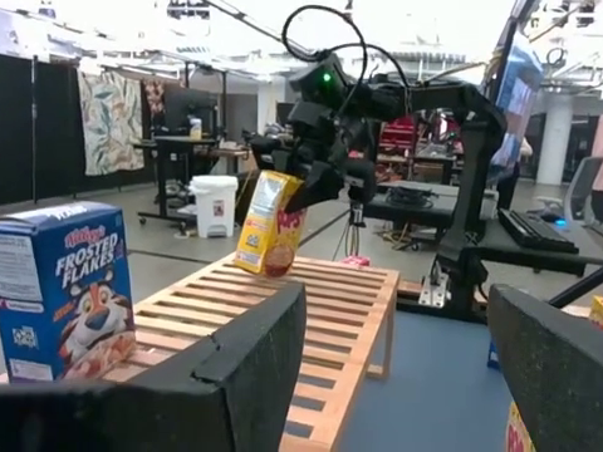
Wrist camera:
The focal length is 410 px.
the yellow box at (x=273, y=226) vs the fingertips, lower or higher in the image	higher
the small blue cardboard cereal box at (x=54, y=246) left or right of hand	left
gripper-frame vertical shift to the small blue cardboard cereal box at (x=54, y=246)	down 4.2 cm
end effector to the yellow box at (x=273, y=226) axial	36.6 cm
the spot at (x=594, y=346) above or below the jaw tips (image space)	below
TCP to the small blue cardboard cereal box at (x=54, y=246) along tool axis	13.9 cm
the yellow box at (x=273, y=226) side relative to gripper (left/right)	left
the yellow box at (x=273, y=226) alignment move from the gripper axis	left 11.8 cm; down 10.8 cm
